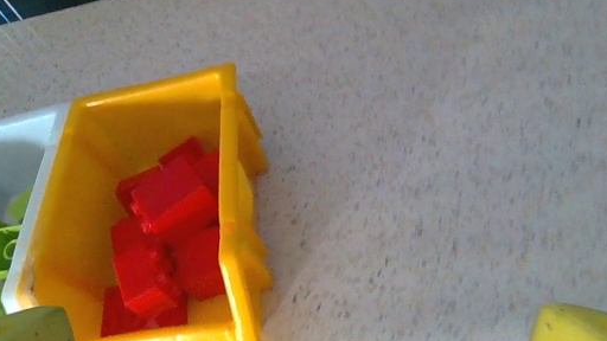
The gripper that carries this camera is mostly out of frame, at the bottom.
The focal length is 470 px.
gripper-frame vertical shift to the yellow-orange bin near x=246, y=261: 81 mm down.
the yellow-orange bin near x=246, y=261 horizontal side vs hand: Left.
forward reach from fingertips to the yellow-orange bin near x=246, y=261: 123 mm.
